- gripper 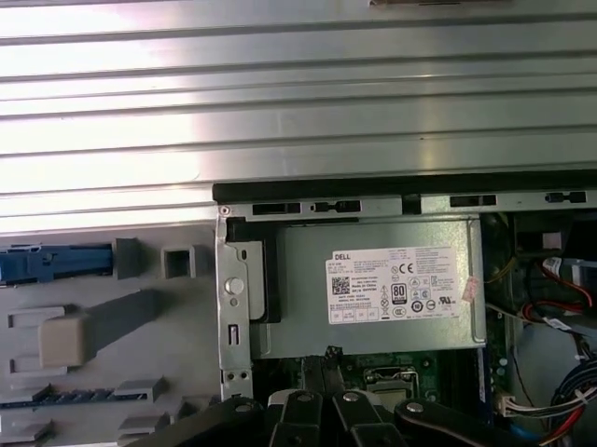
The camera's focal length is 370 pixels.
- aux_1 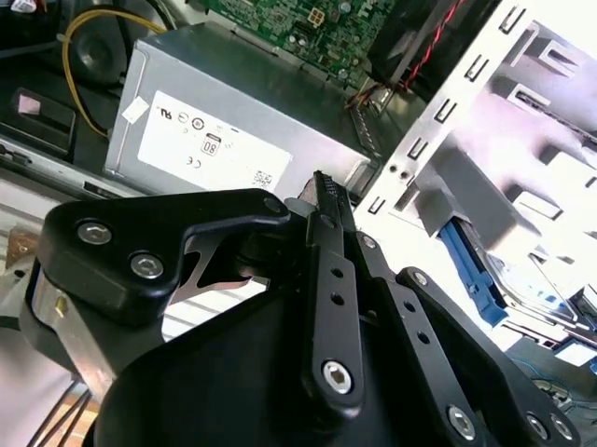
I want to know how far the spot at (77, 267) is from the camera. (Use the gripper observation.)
Depth: 0.277 metres.
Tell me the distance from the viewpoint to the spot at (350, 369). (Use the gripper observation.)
Somewhere near 0.352 metres.
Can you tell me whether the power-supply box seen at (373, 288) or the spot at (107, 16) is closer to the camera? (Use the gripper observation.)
The closer one is the power-supply box seen at (373, 288).
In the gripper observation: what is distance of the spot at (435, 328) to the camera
About 0.216 metres.
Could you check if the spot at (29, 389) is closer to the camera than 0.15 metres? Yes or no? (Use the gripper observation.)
No.
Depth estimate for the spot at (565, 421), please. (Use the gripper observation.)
It's roughly 0.308 metres from the lens.
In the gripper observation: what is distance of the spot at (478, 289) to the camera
I'd estimate 0.217 metres.
